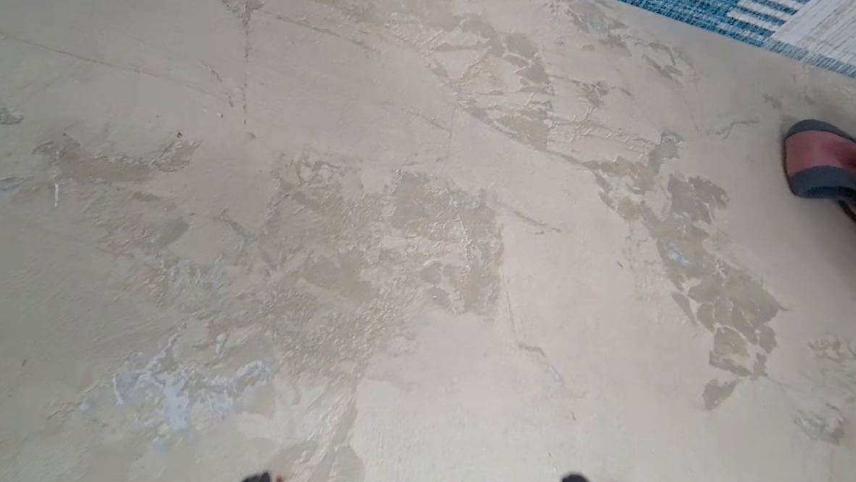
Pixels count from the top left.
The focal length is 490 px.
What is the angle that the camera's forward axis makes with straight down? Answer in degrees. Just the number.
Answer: 31
